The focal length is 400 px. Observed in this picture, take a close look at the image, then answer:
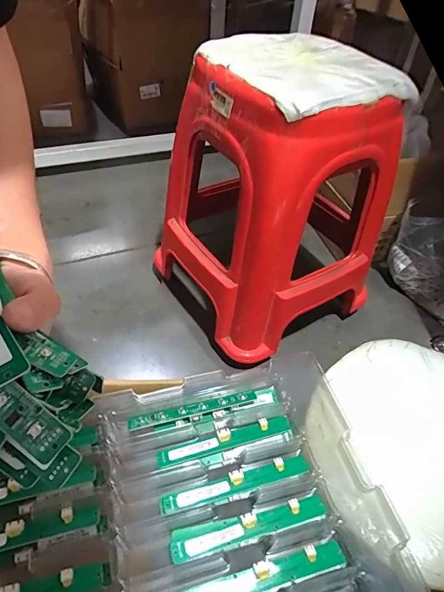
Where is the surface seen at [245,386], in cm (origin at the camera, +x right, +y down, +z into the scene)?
(2.7, 10.2, 44.6)

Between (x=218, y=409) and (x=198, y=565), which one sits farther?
(x=218, y=409)

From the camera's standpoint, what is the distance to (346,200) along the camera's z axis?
1024 millimetres

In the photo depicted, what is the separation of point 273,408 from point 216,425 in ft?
0.210

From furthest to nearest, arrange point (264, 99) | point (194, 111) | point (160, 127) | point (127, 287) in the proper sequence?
point (160, 127) → point (127, 287) → point (194, 111) → point (264, 99)

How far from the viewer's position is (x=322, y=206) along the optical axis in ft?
3.166

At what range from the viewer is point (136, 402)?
422 millimetres

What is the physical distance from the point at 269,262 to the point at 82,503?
0.456 meters

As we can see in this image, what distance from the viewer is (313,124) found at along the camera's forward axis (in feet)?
1.774

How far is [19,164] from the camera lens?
29.2 cm

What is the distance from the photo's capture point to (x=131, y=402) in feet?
1.385

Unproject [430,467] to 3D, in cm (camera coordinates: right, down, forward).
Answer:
(22.7, 18.6, 43.2)

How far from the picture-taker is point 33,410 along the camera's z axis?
0.190 metres

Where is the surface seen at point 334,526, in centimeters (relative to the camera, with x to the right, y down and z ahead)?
(10.0, 20.6, 35.5)

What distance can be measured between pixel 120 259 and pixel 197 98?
530 millimetres

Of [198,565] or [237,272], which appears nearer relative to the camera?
[198,565]

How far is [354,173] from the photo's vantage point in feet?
3.088

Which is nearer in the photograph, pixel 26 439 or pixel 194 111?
pixel 26 439

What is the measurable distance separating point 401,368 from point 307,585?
28.2cm

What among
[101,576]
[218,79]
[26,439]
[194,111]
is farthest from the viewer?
[194,111]

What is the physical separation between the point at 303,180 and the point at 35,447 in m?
0.485

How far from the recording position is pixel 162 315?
93.7cm

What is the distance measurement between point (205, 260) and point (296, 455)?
0.458 m
